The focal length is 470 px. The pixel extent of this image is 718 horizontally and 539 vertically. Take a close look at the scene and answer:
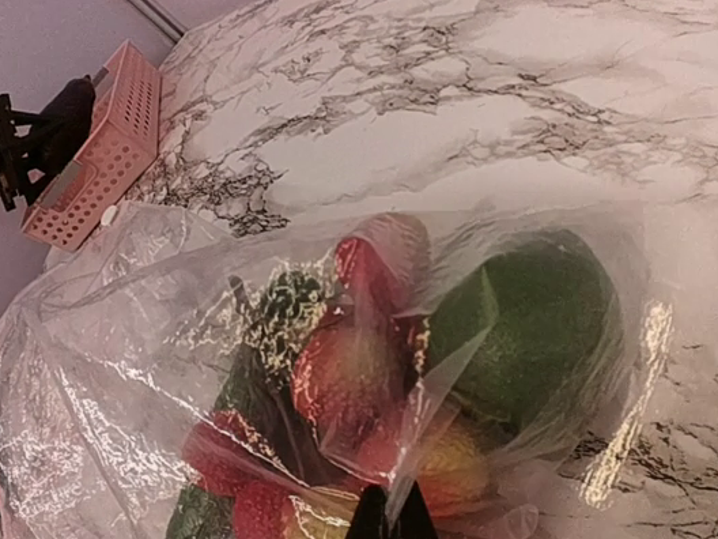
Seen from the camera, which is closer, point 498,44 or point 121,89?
point 498,44

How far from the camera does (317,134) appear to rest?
1.104ft

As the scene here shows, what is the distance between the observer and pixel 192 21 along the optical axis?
2.415ft

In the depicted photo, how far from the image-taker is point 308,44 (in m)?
0.418

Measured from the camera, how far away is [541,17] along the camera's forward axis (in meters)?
0.263

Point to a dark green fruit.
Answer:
[537,330]

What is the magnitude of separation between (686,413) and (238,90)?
0.470 m

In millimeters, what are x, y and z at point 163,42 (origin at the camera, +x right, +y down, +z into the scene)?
(-384, -439, 791)

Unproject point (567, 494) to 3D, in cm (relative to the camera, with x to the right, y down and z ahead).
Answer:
(7.8, 8.5, 15.0)

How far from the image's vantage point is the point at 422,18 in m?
0.334

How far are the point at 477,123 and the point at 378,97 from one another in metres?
0.090

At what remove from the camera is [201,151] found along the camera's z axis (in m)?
0.439

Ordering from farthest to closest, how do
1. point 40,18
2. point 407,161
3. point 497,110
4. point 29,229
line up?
point 40,18 → point 29,229 → point 407,161 → point 497,110

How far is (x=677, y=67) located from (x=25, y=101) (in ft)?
2.853

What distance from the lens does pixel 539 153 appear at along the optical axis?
22.3 cm

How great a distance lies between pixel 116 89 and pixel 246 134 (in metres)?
0.232

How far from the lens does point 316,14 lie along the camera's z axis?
1.457ft

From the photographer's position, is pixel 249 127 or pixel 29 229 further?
pixel 29 229
